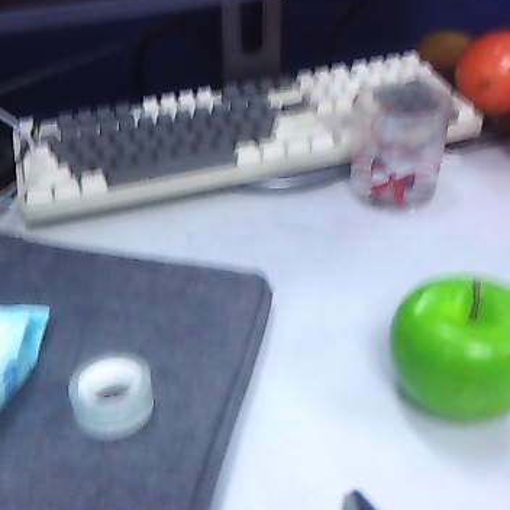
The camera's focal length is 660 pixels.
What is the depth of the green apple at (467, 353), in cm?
35.4
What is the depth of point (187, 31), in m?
0.70
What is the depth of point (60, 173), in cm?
57.7
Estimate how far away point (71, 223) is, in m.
0.58
